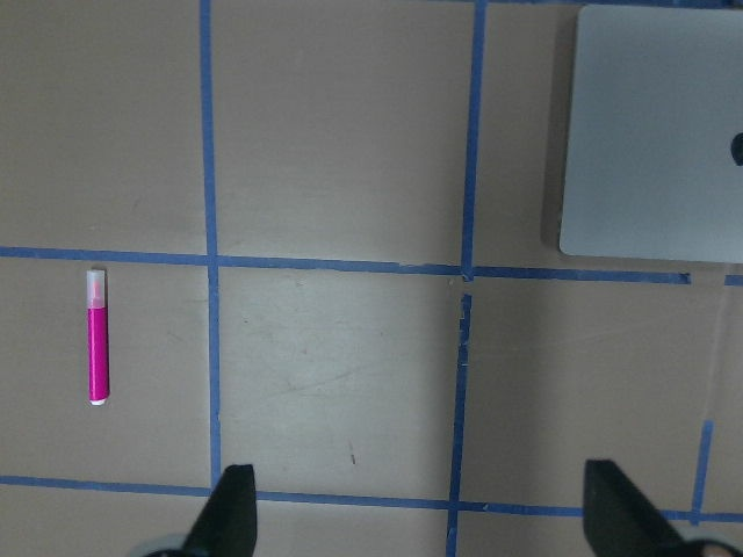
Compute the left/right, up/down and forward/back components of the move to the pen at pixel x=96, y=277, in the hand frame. Left: 27.8 cm, up: 2.0 cm, forward: 35.2 cm.
